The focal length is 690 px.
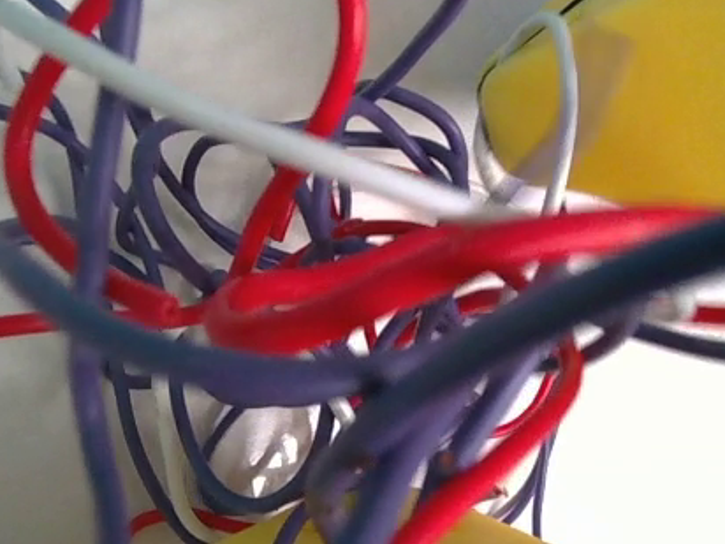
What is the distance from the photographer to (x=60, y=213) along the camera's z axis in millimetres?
94

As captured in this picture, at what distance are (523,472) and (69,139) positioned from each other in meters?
0.108

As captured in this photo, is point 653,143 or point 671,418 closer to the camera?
point 653,143

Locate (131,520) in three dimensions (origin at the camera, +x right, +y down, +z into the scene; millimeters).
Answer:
(-32, 34, 96)

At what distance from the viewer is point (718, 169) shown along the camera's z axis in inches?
3.05

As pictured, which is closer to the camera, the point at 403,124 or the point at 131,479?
the point at 131,479

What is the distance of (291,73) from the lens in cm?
11.9

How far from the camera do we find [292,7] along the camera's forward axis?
120mm

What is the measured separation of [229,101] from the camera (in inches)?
4.39

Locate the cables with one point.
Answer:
[315, 287]

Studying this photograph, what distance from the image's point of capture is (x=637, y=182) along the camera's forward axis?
0.279ft

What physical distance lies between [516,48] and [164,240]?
57 mm

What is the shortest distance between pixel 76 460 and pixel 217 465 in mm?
21

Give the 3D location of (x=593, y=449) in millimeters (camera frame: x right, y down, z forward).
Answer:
(55, 42, 163)

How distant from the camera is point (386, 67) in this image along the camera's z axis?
13.3 cm

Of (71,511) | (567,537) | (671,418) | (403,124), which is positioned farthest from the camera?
(671,418)

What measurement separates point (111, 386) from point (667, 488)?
0.149 meters

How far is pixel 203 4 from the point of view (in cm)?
11.0
